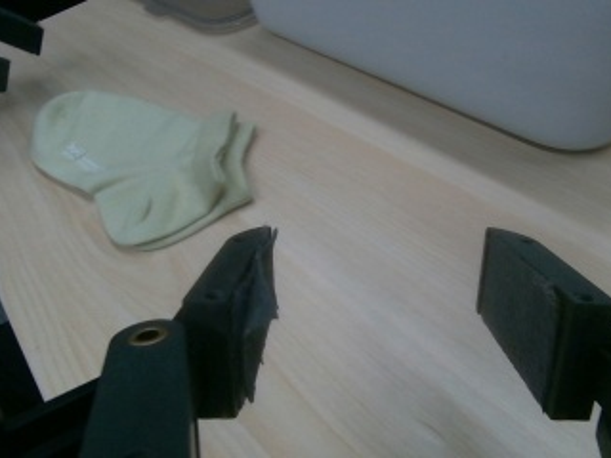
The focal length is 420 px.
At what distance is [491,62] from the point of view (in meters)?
0.185

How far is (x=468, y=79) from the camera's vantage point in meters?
0.203

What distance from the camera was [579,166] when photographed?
18.5cm

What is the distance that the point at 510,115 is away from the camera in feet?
0.650

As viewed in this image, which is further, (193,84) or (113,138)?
(193,84)

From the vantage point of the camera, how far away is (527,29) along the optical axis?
160mm

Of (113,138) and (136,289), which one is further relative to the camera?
(113,138)

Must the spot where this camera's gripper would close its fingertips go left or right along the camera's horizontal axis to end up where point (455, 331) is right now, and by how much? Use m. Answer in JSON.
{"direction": "right", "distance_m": 0.039}

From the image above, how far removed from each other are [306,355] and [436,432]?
2.14 inches

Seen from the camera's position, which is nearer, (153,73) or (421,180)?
(421,180)

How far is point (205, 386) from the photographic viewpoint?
0.072 meters

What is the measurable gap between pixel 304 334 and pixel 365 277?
35 millimetres

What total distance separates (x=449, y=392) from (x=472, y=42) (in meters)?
0.153

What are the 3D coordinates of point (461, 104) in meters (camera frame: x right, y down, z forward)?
(0.085, -0.068, 0.220)

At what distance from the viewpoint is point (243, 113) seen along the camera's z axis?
278 mm

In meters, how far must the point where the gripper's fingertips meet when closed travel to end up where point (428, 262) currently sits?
0.072

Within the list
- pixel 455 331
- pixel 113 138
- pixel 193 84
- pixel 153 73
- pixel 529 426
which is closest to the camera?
pixel 529 426

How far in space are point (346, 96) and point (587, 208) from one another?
0.505 feet

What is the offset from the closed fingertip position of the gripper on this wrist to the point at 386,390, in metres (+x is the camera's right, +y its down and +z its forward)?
(0.011, 0.051, 0.035)

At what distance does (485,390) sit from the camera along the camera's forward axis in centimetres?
13.8

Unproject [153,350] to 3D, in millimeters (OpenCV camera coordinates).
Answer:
(-22, 18, 63)

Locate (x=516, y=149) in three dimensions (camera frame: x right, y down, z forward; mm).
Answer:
(107, -40, 201)

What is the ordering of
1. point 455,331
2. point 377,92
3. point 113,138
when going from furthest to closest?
1. point 113,138
2. point 377,92
3. point 455,331

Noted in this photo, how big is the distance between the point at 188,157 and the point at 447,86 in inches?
6.21

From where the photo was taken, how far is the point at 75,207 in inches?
10.11

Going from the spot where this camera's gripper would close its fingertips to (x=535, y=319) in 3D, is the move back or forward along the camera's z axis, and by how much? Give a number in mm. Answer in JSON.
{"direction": "back", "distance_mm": 36}

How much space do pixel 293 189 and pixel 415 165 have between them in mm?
65
